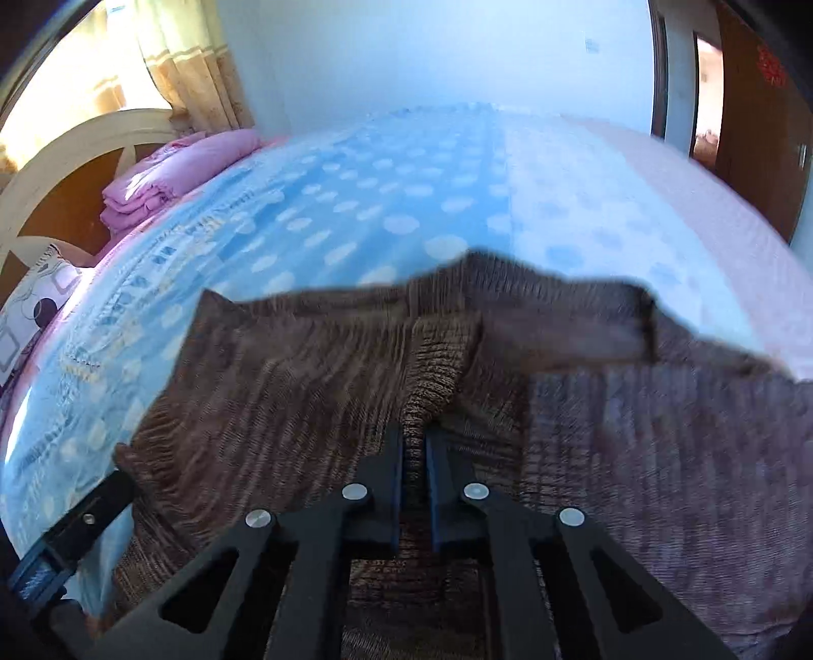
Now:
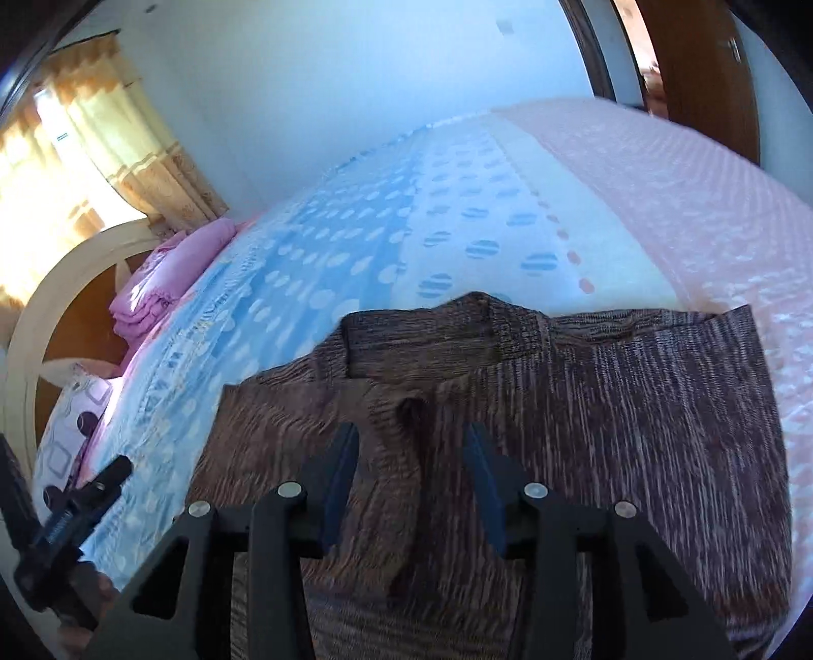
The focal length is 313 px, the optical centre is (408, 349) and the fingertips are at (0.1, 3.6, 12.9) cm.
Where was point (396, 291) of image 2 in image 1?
[518, 244]
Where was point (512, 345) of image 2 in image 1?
[670, 349]
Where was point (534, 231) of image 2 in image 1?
[653, 243]
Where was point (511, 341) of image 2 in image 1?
[669, 344]
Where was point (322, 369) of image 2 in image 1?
[424, 308]
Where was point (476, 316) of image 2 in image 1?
[630, 308]
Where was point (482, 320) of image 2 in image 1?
[634, 313]
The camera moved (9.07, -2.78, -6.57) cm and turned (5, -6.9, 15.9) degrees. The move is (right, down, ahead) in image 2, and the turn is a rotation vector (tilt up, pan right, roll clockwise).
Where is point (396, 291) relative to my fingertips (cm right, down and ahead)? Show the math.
Match in image 1: (518, 244)
Lens distortion: small
Corrected for the turn = (518, 244) rotated by (-5, 6.9, -15.9) degrees = (527, 238)
Disparity in x = 527 - 396 = 131 px
Pixels from centre = 527 - 408 = 119 px
Depth = (focal length * move right - pixels from centre * move ahead) / disparity = (313 * 9.07 - 119 * (-6.57)) / 131 = (2838.91 - (-781.83)) / 131 = 3620.74 / 131 = 27.6 cm
Right of the camera = (x - centre x) * depth / focal length = (396 - 408) * 27.6 / 313 = -1.1 cm
Down from the camera = (y - centre y) * depth / focal length = (291 - 349) * 27.6 / 313 = -5.1 cm
From the fingertips = (right, down, depth) - fingertips = (-1.1, -5.1, 27.6) - (0.1, 3.6, 12.9) = (-1.2, -8.7, 14.7) cm
Between the fingers? no
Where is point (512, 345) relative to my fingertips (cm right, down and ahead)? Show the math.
Match in image 1: (670, 349)
Lens distortion: too large to triangulate
Estimated depth: about 17.2 cm
Right of the camera: about 5.9 cm
Down from the camera: about -0.2 cm
From the fingertips = (right, down, depth) - fingertips = (5.9, -0.2, 17.2) - (0.1, 3.6, 12.9) = (5.8, -3.8, 4.3) cm
Between the fingers? no
